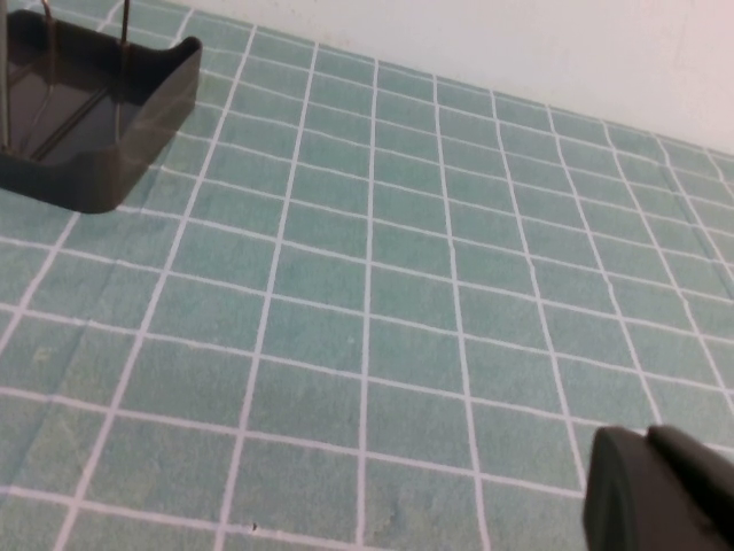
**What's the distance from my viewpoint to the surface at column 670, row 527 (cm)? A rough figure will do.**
around 8 cm

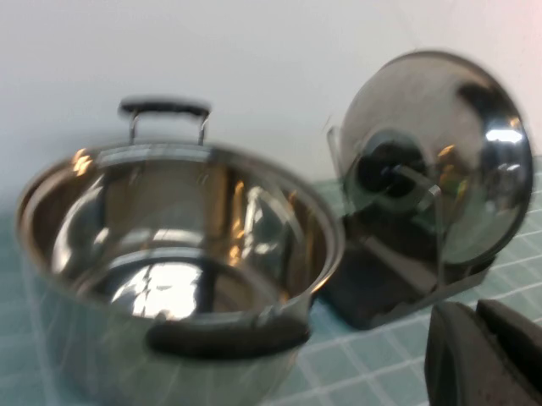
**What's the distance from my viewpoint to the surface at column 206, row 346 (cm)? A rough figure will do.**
around 27 cm

